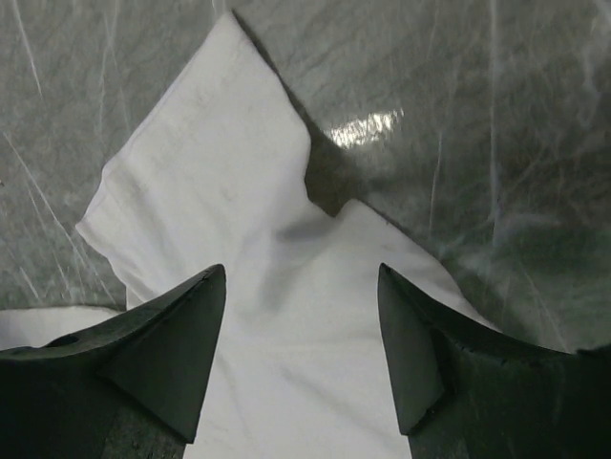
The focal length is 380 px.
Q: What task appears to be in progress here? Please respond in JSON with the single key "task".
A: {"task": "handling or arranging a white cloth on a flat surface"}
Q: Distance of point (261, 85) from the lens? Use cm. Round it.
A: 17 cm
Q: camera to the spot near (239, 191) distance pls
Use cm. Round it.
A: 19 cm
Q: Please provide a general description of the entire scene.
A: A piece of white fabric lies loosely on a dark grey, scratched surface, with a bright reflection visible beside it. Two black gripper fingers extend into view from the lower left and lower right, over the fabric.
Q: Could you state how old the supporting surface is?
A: The age of the surface cannot be determined from the photo.
